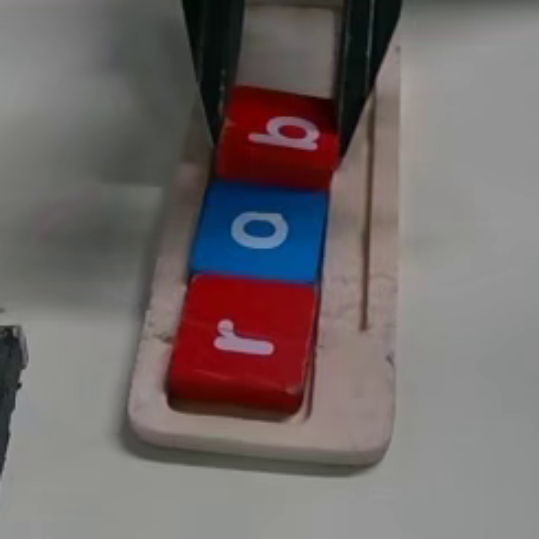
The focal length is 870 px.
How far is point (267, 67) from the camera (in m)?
0.26
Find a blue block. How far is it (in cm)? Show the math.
Location: (258, 232)
Endpoints: (200, 224), (324, 240)
Size in pixels = √((324 - 200)² + (240 - 224)²) = 125 px
Actual size ≈ 3.1 cm
Distance from the camera = focal length · actual size / size in pixels = 870 · 3.1 / 125 = 21.6 cm
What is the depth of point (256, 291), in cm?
20.4
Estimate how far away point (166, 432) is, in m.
0.19
